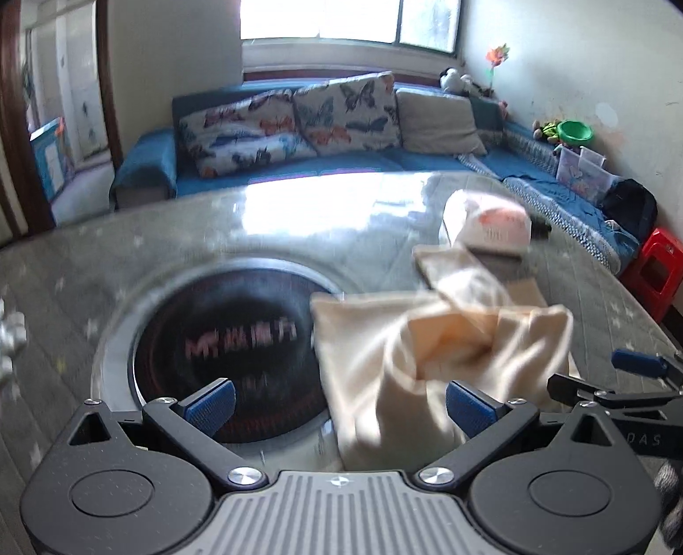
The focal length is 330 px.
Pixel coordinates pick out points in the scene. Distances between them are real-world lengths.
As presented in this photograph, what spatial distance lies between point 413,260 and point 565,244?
332 mm

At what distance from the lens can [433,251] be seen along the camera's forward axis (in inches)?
16.40

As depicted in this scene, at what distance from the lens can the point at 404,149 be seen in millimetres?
1875

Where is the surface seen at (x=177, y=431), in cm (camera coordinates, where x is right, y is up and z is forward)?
(-4.3, -3.9, 7.2)

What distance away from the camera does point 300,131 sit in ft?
5.540

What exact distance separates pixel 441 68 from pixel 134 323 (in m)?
3.201

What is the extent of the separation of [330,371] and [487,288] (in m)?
0.202

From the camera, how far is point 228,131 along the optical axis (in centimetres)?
148.0

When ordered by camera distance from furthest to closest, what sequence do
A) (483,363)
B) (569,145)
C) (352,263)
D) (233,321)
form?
1. (569,145)
2. (352,263)
3. (233,321)
4. (483,363)

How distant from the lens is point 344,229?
46.4cm

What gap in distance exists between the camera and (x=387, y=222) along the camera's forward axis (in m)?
0.488

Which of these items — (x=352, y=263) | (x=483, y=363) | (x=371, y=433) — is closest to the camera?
(x=371, y=433)

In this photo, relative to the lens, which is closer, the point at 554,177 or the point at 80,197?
the point at 554,177

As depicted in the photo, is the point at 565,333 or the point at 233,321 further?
the point at 233,321

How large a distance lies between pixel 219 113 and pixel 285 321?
5.180ft

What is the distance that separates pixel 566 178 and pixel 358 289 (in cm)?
205.1

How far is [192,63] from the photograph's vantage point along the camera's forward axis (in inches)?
55.90

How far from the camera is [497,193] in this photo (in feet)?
2.077

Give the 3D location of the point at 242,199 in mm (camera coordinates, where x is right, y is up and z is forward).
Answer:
(-166, 133, 527)

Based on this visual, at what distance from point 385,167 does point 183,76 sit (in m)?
1.256

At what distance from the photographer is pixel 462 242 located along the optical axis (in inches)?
17.31

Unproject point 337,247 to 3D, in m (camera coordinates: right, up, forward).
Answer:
(-0.005, 0.040, 0.429)

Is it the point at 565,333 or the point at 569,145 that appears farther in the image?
the point at 569,145
